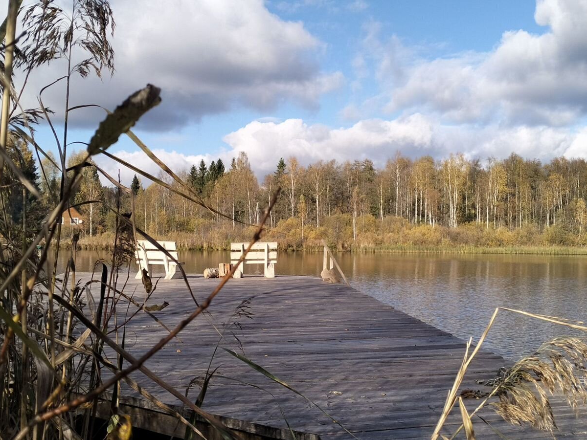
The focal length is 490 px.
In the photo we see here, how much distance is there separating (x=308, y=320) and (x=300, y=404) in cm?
239

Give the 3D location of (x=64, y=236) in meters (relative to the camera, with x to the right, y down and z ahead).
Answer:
(-0.55, 0.04, 1.18)

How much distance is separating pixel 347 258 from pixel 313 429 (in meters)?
23.0

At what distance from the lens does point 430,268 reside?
20249 mm

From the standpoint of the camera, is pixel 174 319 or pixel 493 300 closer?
pixel 174 319

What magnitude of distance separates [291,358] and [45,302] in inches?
105

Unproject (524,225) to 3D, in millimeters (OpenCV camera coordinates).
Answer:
(19233, 470, 41419)

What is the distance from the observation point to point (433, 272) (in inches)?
729

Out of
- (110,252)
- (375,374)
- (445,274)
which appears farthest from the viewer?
(445,274)

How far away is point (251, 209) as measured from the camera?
38771mm

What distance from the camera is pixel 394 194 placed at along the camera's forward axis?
47165mm

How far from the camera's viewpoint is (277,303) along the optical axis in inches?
241

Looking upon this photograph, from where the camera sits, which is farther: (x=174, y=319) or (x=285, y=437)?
(x=174, y=319)

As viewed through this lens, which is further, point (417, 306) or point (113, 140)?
point (417, 306)

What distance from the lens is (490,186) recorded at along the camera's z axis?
149 ft

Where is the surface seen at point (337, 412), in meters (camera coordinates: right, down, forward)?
(0.22, 0.97, 2.49)

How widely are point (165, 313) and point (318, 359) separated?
2.12m

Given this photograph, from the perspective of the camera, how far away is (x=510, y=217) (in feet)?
146

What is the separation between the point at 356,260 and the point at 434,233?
45.9 feet

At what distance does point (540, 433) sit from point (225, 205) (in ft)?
118

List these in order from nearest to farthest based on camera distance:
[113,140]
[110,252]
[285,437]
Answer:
[113,140] → [110,252] → [285,437]

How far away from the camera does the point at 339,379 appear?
304 centimetres

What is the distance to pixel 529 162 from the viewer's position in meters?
49.6
